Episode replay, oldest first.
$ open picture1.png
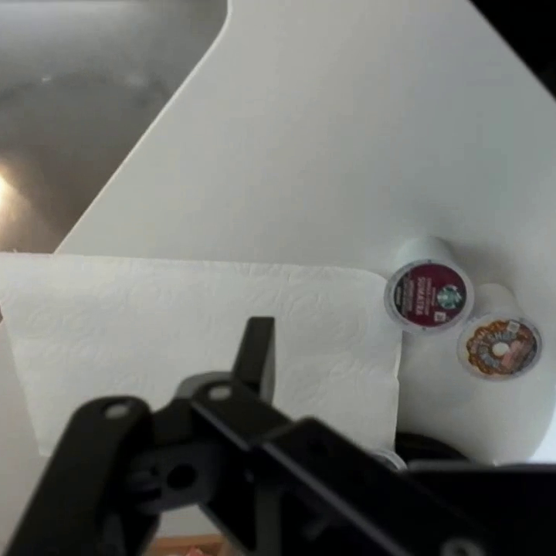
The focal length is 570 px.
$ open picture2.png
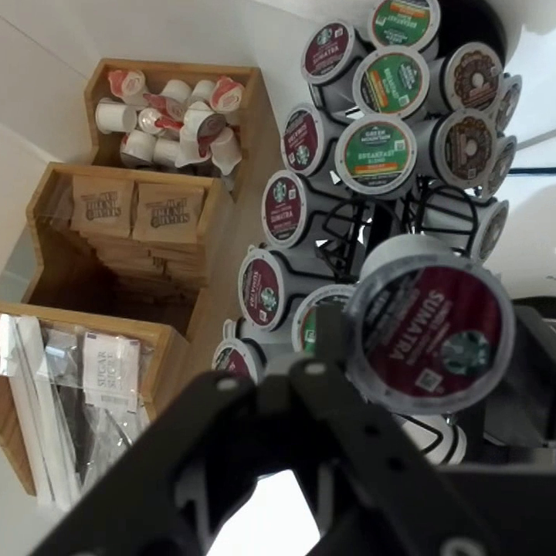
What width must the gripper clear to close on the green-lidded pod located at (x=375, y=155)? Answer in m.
around 0.050 m
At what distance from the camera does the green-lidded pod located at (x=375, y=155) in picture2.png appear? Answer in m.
around 0.346 m
